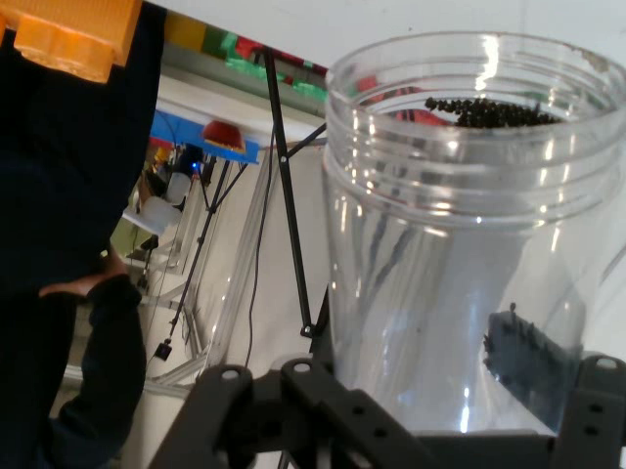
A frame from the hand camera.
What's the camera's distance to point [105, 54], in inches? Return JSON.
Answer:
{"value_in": 33}
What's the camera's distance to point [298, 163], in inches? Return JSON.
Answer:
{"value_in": 98}
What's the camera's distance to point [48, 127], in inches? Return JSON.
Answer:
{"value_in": 37}
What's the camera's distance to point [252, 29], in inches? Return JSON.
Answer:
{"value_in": 29}
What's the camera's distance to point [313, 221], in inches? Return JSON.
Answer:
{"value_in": 85}
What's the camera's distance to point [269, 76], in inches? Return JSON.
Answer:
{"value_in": 38}
